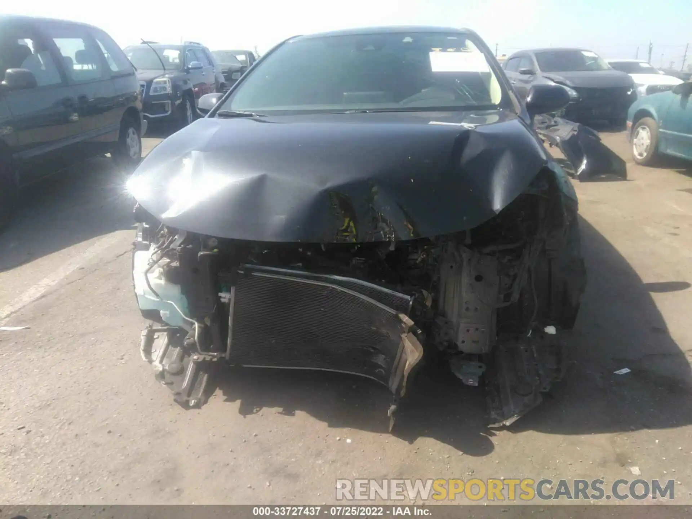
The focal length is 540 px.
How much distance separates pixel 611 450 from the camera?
2.41 metres

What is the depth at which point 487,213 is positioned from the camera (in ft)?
7.23

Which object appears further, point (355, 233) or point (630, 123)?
point (630, 123)

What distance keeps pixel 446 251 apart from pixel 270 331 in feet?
3.00

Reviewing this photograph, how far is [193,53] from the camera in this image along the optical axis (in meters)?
11.4

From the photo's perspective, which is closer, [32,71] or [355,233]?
[355,233]

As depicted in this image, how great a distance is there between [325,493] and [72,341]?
206 cm

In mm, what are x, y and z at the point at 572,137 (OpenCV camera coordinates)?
(3089, -1661, 7359)

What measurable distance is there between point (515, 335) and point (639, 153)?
6.32m

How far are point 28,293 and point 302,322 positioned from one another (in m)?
2.67

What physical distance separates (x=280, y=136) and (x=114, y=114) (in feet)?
17.6

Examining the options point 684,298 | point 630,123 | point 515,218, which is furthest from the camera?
point 630,123

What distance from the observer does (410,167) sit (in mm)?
2277

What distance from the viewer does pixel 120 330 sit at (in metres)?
3.50

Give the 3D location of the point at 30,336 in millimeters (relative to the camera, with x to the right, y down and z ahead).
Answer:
(-2025, 494, 3469)

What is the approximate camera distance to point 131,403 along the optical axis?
281cm

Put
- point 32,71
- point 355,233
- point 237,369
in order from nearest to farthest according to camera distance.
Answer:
point 355,233, point 237,369, point 32,71

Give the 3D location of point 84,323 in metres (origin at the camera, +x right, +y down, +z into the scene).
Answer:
(-1.75, 0.43, 3.61)

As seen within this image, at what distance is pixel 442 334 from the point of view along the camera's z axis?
2.60 m

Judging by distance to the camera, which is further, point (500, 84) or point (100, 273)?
point (100, 273)

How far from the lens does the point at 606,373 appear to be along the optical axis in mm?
2955

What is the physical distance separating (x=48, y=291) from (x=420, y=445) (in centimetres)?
313

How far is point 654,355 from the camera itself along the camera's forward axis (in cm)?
313
